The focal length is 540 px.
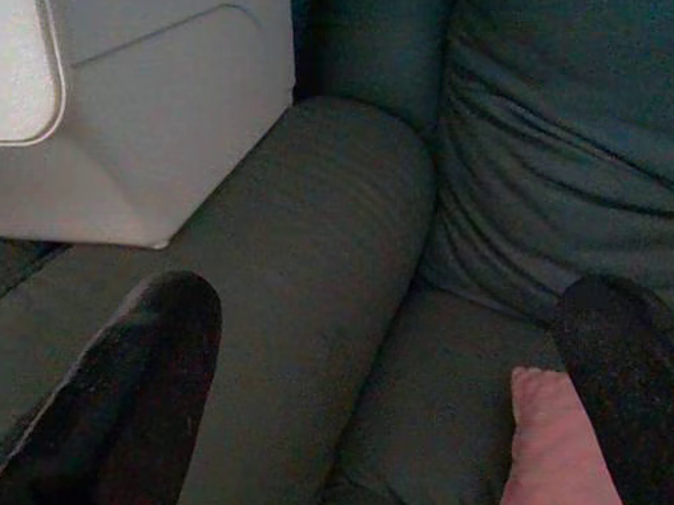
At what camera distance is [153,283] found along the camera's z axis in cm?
9.2

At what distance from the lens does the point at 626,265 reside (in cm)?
49.5

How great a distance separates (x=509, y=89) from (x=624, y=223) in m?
0.166

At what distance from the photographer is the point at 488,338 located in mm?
516

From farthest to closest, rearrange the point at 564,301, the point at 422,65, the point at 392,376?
the point at 422,65 > the point at 392,376 > the point at 564,301

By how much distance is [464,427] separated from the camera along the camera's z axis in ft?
1.430

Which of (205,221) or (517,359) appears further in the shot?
(517,359)

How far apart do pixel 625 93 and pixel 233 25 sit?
34.2cm

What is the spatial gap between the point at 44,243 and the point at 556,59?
45.3cm

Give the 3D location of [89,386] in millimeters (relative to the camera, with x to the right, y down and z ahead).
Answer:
(-29, 16, 64)

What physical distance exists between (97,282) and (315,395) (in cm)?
16.2

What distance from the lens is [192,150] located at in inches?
15.67

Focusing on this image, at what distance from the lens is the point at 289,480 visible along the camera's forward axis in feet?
1.084

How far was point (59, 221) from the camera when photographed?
0.361m

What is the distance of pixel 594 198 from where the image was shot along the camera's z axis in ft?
1.616

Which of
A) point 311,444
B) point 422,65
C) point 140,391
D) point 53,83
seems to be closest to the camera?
point 140,391

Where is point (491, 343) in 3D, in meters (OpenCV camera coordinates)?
(0.149, 0.088, 0.511)

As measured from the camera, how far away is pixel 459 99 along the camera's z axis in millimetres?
550

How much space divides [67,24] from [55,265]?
17.4 cm

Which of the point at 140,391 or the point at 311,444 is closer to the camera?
the point at 140,391

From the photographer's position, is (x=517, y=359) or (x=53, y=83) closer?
(x=53, y=83)

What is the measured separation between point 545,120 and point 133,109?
0.366 meters

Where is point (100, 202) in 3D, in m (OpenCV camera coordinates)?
(-0.147, -0.031, 0.338)
